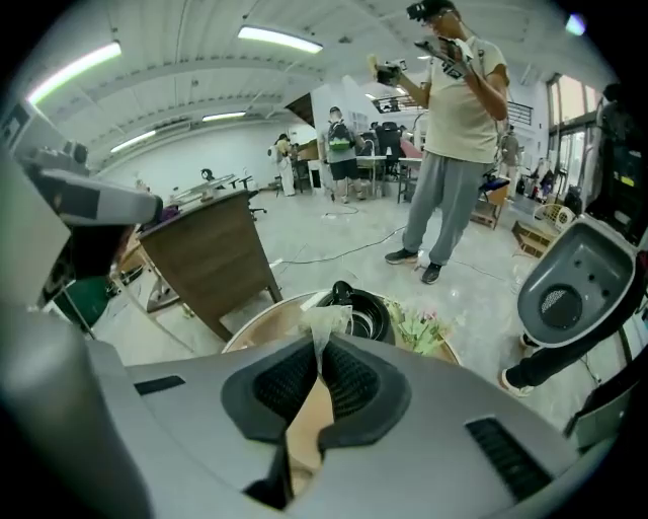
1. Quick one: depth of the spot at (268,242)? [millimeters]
It's 1771 mm away.
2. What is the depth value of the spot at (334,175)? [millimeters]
The camera is 2432 mm from the spot at (334,175).
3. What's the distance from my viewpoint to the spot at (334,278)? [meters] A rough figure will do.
Its depth is about 1.17 m.
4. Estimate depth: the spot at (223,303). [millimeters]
711 mm.
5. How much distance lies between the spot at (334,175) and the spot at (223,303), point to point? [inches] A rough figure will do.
Best guess: 98 in.
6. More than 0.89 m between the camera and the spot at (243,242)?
No.
